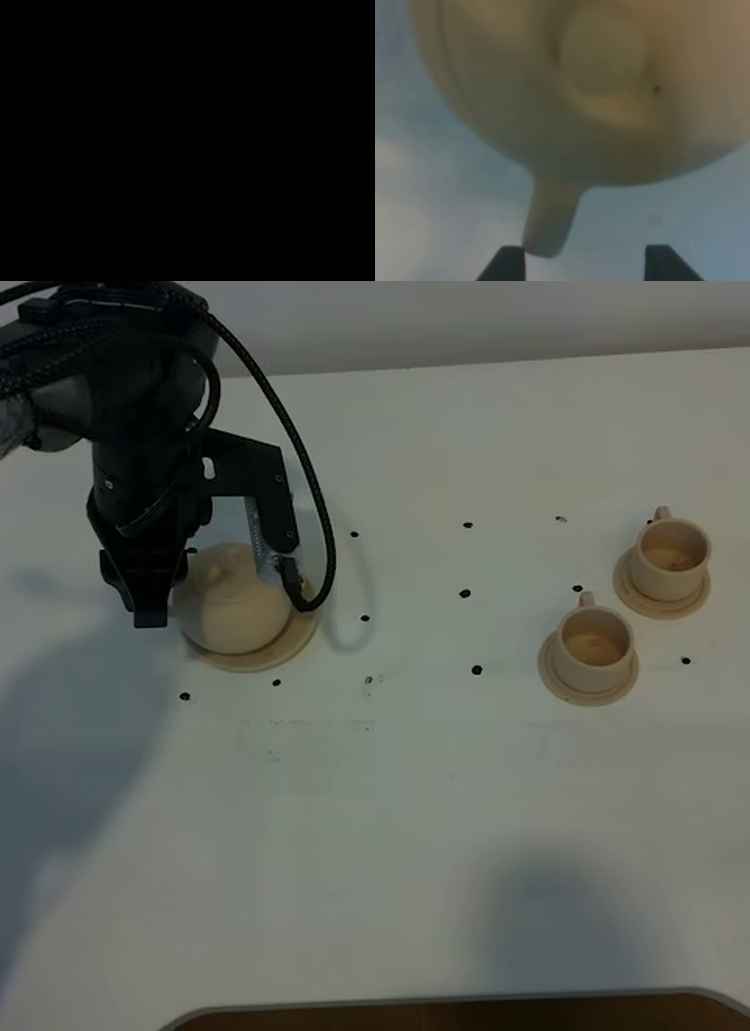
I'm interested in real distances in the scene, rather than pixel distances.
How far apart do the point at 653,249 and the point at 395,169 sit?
13.3cm

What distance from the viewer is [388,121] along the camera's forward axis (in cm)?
16.9

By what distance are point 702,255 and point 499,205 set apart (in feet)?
0.373

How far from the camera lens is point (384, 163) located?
187 mm

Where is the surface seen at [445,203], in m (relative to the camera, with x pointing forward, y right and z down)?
(0.206, -0.060, 0.032)

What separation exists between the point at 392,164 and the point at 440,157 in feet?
0.080

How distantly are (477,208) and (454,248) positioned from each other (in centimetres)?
4.1

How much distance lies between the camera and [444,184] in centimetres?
19.7

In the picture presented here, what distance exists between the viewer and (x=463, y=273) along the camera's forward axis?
248mm

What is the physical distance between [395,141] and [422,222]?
0.060 meters

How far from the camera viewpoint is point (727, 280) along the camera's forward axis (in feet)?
0.764

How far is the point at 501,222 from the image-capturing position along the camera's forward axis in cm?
21.3

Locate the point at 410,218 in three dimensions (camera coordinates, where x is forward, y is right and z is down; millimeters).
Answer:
(215, -81, 41)

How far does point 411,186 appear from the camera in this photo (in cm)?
19.8

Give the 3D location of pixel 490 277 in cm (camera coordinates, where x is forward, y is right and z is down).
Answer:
(9.5, -1.7, 3.2)

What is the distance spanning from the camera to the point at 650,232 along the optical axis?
210mm

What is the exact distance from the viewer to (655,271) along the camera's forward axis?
0.339ft

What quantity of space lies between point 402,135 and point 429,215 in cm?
5.8
